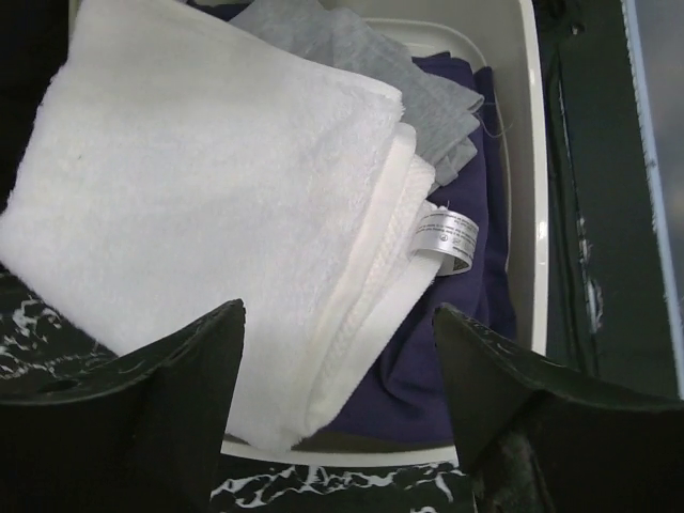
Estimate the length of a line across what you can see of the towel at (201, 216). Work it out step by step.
Real size ≈ 23.3 cm
Edges: (28, 146), (414, 303)
Size in the image = √((414 − 28)² + (303 − 146)²) = 417 px
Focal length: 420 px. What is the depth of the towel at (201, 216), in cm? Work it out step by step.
Depth = focal length × real size ÷ size in the image = 420 × 23.3 ÷ 417 = 23.5 cm
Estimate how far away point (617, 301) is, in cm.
33.1
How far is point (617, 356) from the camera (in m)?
0.327
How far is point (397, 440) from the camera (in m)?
0.236
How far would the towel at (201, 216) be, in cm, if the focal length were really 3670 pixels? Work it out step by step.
Depth = focal length × real size ÷ size in the image = 3670 × 23.3 ÷ 417 = 205.1 cm
